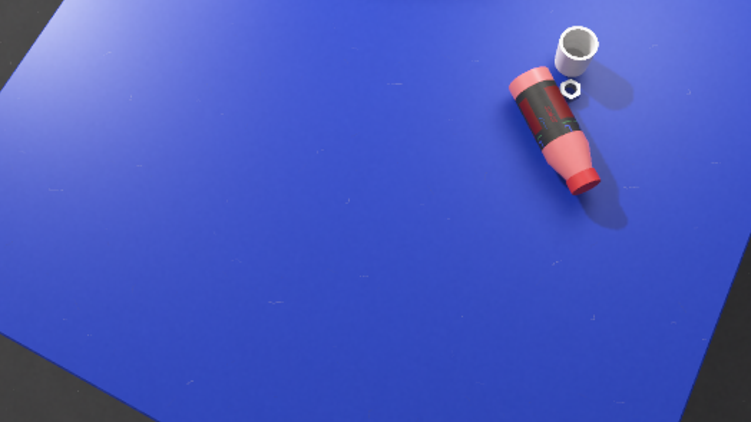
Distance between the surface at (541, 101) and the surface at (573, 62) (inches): 2.3 in
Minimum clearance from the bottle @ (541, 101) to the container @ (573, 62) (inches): 0.7 in
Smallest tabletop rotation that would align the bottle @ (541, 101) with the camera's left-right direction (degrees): 67°
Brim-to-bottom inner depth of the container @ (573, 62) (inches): 1.5 in
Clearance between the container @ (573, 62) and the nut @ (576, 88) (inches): 0.3 in
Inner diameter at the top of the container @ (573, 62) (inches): 1.2 in
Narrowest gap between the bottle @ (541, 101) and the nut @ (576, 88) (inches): 0.3 in
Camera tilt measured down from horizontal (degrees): 72°
